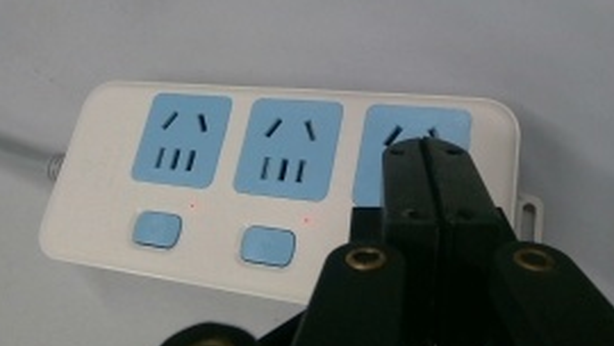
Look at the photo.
Q: Which side edge, left or right, could the power strip reach only after the longer sideways trip?
A: right
Q: In pixel coordinates where y counts downward from the top row, which of the small blue button seen at (269, 244) or the power strip has the larger y value?
A: the small blue button
Q: To slide the power strip toward the centre of the photo, which side of it should I push, right or left?
A: left
